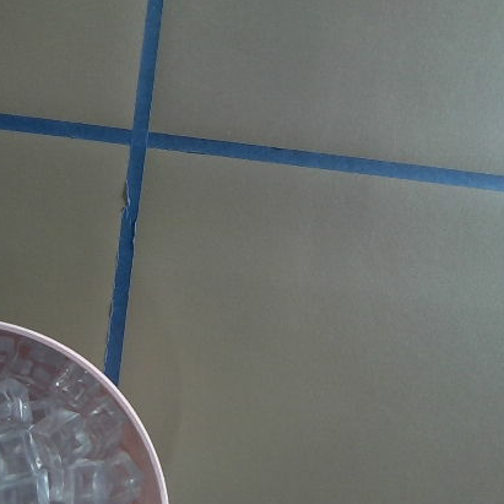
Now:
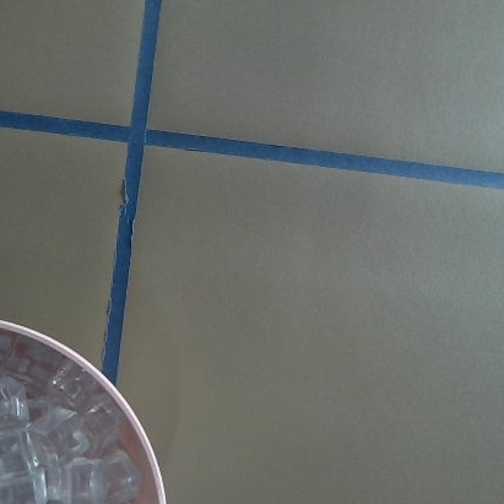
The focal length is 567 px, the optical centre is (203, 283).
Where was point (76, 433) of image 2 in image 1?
[79, 434]
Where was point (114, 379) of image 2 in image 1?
[116, 380]
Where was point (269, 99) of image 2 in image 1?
[270, 102]
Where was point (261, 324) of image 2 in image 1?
[263, 326]
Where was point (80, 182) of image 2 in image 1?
[82, 184]
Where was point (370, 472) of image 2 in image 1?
[371, 473]
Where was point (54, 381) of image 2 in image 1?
[57, 383]
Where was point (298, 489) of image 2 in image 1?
[299, 490]
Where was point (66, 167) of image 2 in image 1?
[69, 169]
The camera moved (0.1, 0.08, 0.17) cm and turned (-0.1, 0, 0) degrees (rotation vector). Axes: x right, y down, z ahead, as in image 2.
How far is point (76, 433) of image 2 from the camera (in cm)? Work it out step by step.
Match in image 1: (79, 434)
Lens distortion: small
Without the rotation = (79, 434) rotated by (0.1, 0, 0) degrees = (79, 433)
Disparity in x = 79 - 76 = 3 px, too small to triangulate
Depth by eye ≈ 30.4 cm
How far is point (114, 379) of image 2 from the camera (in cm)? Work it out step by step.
Match in image 1: (116, 380)
Lens distortion: small
Without the rotation = (116, 380) rotated by (0.1, 0, 0) degrees = (116, 379)
Disparity in x = 116 - 114 = 2 px, too small to triangulate
Depth by eye ≈ 36.3 cm
